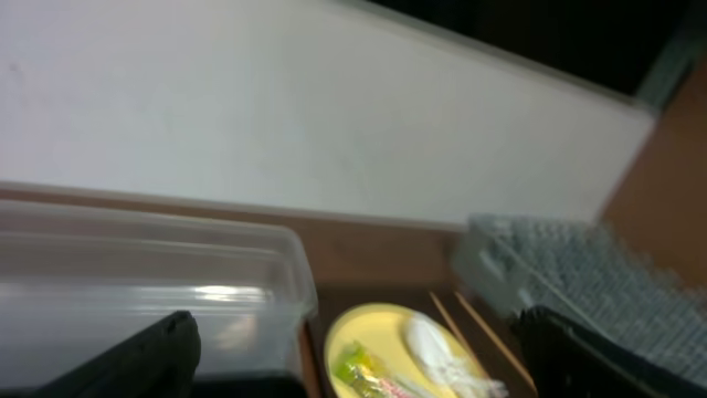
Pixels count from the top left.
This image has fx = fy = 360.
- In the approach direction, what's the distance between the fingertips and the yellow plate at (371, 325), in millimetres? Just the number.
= 266
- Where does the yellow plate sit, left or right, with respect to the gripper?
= right
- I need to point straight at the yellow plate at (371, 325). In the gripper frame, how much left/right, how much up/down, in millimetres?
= 20 to the right; 270 down
